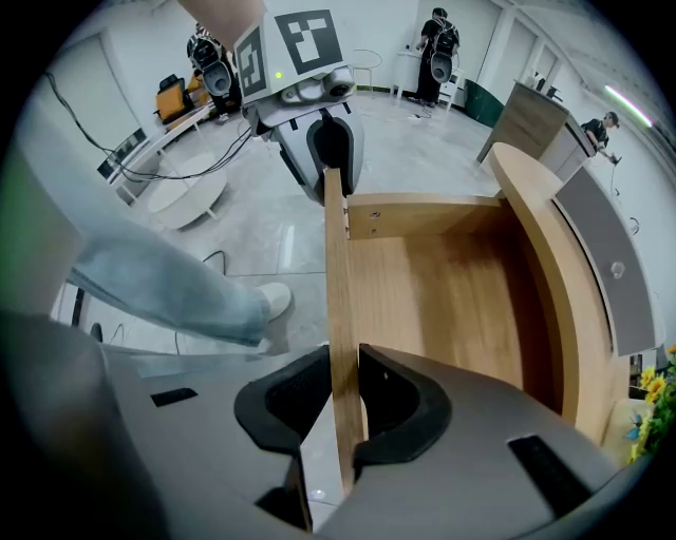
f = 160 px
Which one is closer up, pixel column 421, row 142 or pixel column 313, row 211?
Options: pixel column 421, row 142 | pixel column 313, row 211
pixel column 313, row 211

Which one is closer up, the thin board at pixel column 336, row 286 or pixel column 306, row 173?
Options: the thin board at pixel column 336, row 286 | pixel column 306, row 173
the thin board at pixel column 336, row 286

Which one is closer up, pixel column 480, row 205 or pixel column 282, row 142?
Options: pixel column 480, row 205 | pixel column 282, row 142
pixel column 282, row 142

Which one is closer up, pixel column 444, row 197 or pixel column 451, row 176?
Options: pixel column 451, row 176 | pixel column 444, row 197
pixel column 444, row 197

